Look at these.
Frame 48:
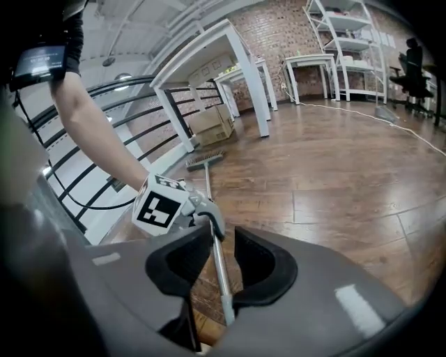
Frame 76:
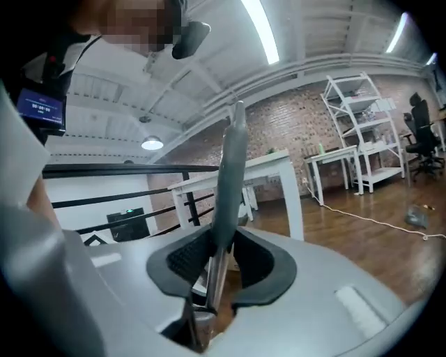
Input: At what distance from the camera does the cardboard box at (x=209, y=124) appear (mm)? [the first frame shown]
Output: 834 mm
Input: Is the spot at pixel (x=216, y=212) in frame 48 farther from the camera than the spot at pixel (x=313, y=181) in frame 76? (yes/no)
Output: no
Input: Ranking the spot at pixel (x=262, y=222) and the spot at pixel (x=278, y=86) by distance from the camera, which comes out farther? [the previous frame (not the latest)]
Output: the spot at pixel (x=278, y=86)
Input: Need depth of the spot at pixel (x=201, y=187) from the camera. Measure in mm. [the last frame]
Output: 624 mm
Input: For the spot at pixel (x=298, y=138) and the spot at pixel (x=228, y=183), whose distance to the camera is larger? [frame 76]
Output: the spot at pixel (x=298, y=138)
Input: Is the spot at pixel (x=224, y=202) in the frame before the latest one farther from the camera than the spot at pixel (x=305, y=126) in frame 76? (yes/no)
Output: no
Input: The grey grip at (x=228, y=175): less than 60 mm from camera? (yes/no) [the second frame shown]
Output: no
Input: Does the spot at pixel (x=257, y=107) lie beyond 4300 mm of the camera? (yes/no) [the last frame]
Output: no
